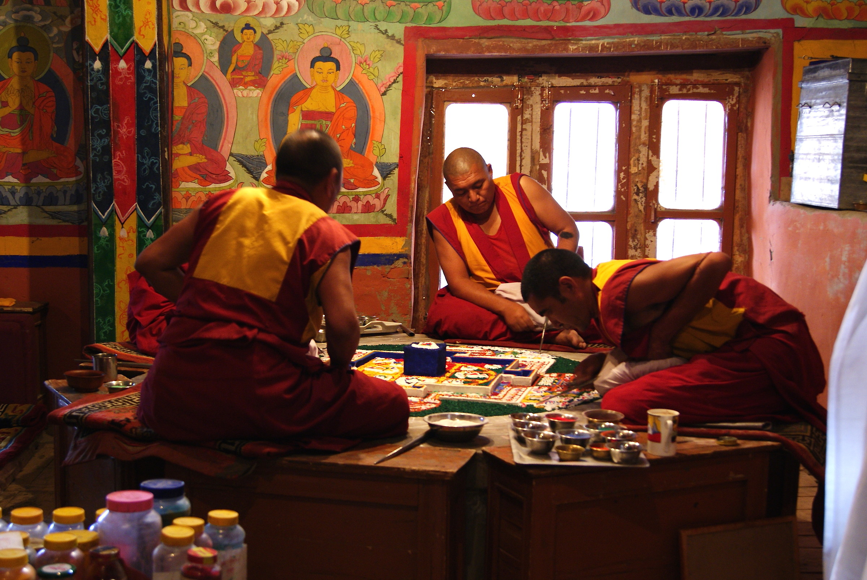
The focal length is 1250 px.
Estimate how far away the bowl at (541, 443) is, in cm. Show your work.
Edge pixels: (523, 438), (556, 438)
Actual span: about 8.0 cm
Span in the image = 556 - 523 = 33 px
Distance = focal length * actual span / span in the image = 1250 * 8.0 / 33 = 303.0 cm
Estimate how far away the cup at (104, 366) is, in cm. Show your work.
Edge pixels: (103, 352), (103, 383)
Actual span: about 9.2 cm
Span in the image = 383 - 352 = 31 px
Distance = focal length * actual span / span in the image = 1250 * 9.2 / 31 = 371.0 cm
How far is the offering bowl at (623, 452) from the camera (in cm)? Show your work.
Edge pixels: (609, 451), (641, 451)
Actual span: about 7.4 cm
Span in the image = 641 - 609 = 32 px
Distance = focal length * actual span / span in the image = 1250 * 7.4 / 32 = 289.1 cm
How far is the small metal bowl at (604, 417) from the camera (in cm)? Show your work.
Edge pixels: (586, 419), (624, 415)
Actual span: about 9.9 cm
Span in the image = sqrt((624 - 586)^2 + (419 - 415)^2) = 38 px
Distance = focal length * actual span / span in the image = 1250 * 9.9 / 38 = 325.7 cm
